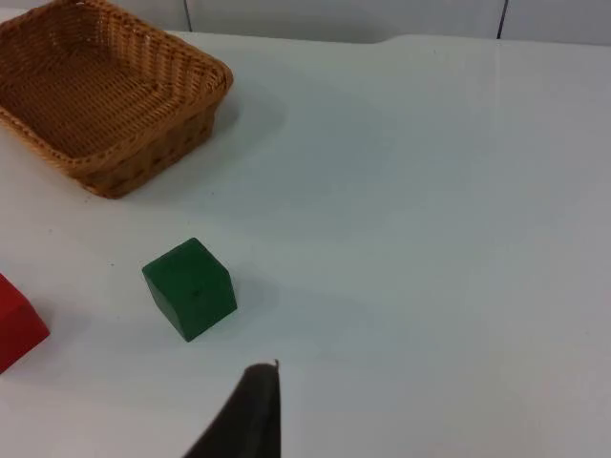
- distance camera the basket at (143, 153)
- 21.1 in
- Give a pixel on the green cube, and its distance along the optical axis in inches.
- (190, 289), 16.7 in
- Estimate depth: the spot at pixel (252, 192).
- 22.0 in
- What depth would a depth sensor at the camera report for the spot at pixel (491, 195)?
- 21.3 in
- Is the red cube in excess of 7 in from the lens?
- Yes
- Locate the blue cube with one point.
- Blue cube not found
